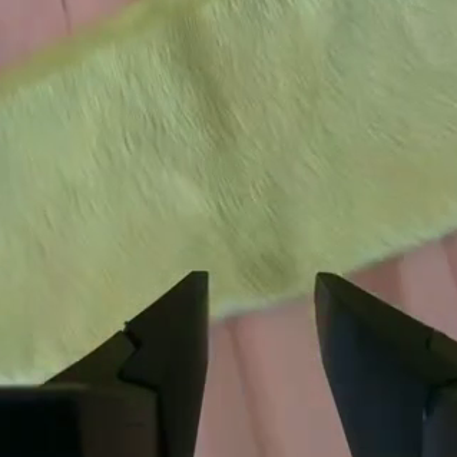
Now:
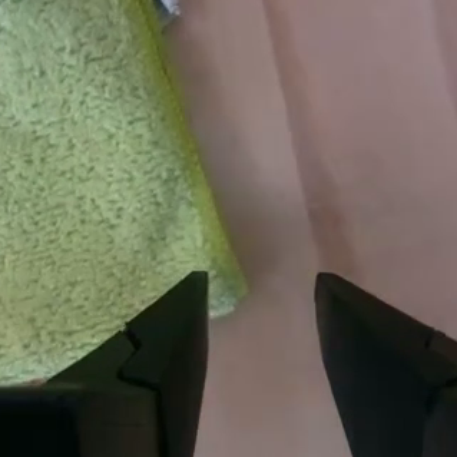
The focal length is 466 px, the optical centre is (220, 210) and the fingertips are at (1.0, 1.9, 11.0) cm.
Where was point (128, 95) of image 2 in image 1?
out of view
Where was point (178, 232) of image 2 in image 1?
out of view
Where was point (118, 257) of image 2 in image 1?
out of view
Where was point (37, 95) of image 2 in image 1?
[446, 47]
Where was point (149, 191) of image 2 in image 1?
out of view
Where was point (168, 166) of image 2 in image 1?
out of view
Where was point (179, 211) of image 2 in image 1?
out of view
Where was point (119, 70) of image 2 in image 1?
out of view
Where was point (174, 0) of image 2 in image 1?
out of view
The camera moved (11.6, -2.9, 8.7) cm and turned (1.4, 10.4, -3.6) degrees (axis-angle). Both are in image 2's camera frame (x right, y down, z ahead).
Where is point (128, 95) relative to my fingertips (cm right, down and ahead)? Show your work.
Same point in image 1: out of view, so can't triangulate
Depth ≈ 12.4 cm
Right of the camera = (x - centre x) × depth / focal length = (128 - 220) × 12.4 / 466 = -2.4 cm
Down from the camera = (y - centre y) × depth / focal length = (95 - 210) × 12.4 / 466 = -3.1 cm
From the fingertips = (right, down, depth) - fingertips = (-2.4, -3.1, 12.4) - (1.0, 1.9, 11.0) = (-3.4, -5.0, 1.4) cm
Is that point where the fingertips would close? no
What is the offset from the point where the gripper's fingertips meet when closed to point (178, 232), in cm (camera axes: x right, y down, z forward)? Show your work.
Same point in image 1: out of view, so can't triangulate
Depth ≈ 12.2 cm
Right of the camera = (x - centre x) × depth / focal length = (178 - 220) × 12.2 / 466 = -1.1 cm
Down from the camera = (y - centre y) × depth / focal length = (232 - 210) × 12.2 / 466 = 0.6 cm
From the fingertips = (right, down, depth) - fingertips = (-1.1, 0.6, 12.2) - (1.0, 1.9, 11.0) = (-2.1, -1.3, 1.2) cm
Is that point where the fingertips would close? no
